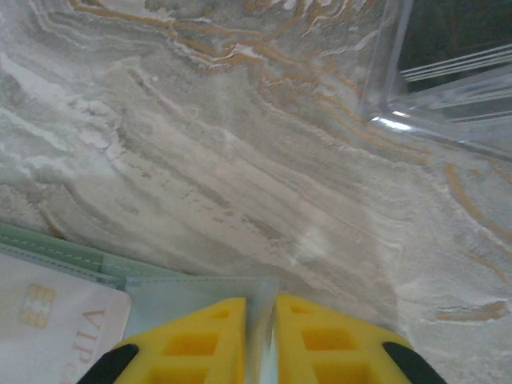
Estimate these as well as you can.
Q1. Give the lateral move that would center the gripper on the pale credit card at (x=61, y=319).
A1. Left 0.058 meters.

